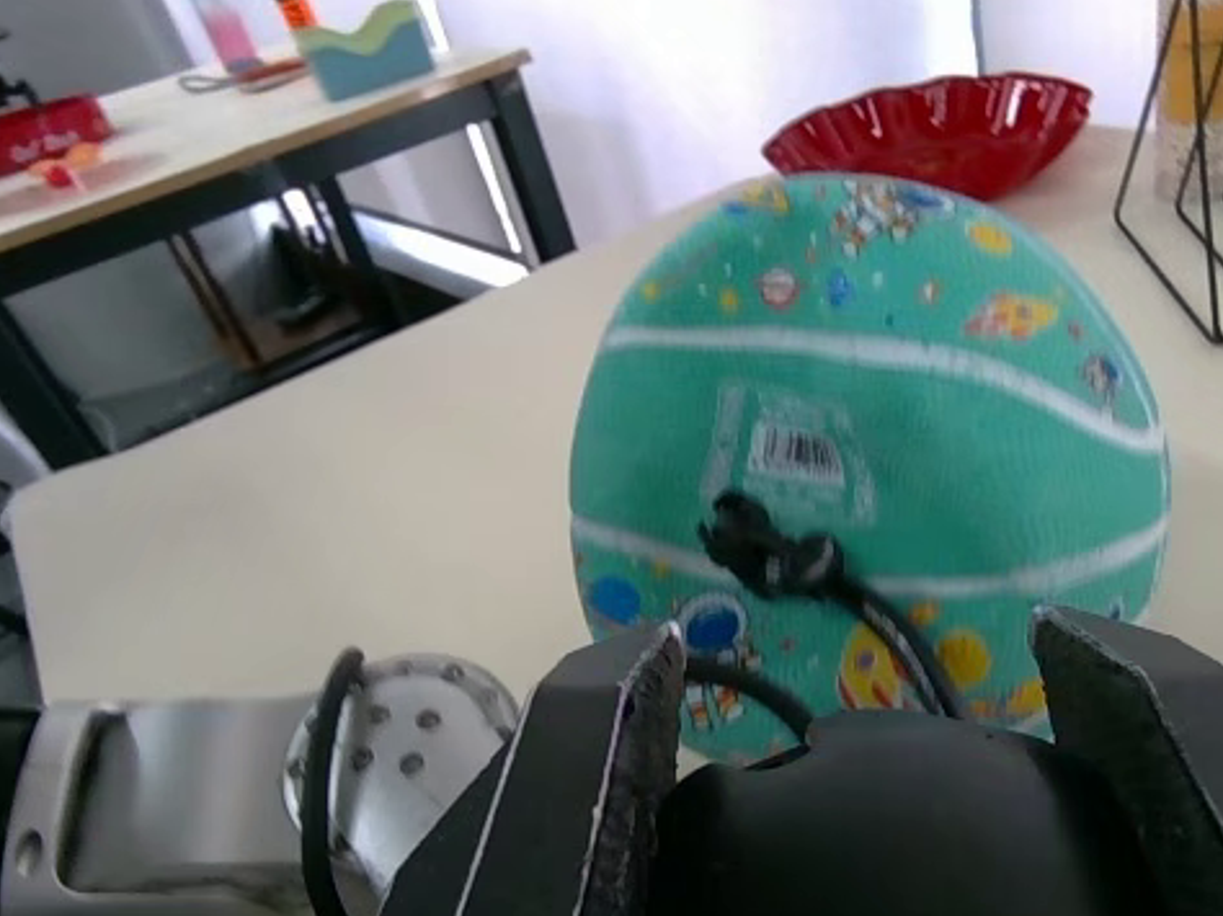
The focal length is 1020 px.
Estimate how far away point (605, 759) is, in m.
0.07
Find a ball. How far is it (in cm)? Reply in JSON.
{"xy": [865, 354], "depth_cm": 22.6}
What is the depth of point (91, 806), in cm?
22.9
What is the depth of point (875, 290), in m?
0.23
